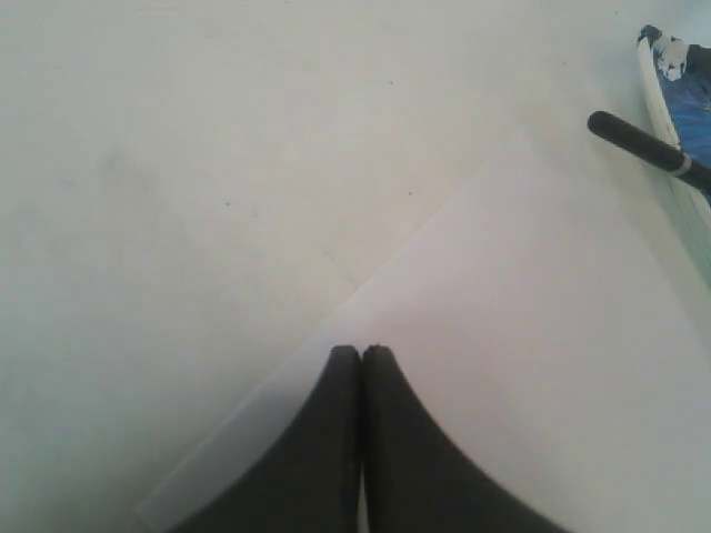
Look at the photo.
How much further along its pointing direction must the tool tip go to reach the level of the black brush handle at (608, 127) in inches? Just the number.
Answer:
4.6
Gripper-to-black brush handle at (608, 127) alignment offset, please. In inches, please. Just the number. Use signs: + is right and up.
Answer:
(3.8, 1.5)
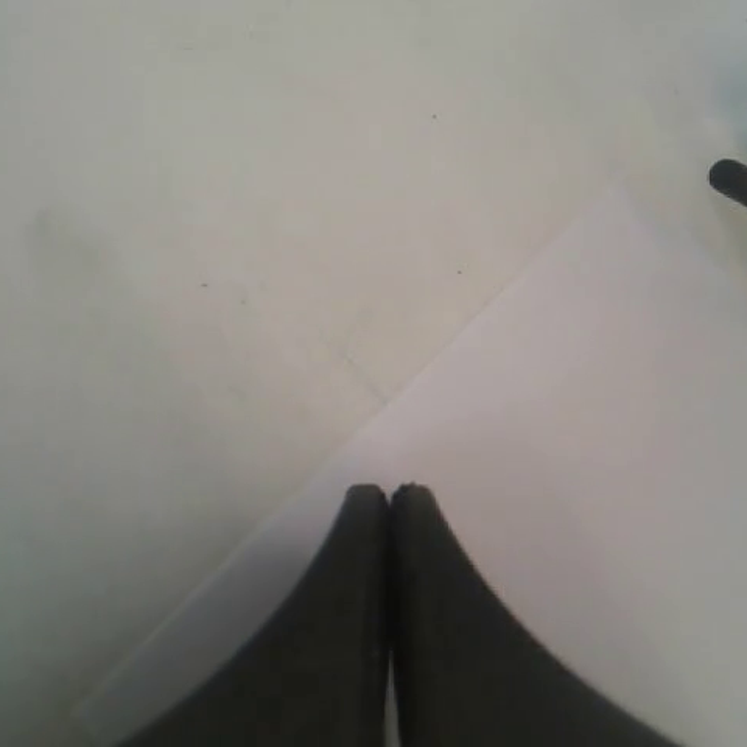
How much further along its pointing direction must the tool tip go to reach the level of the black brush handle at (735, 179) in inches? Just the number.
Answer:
4.5
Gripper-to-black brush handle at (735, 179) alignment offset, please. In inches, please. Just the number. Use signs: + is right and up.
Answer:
(3.8, 1.5)
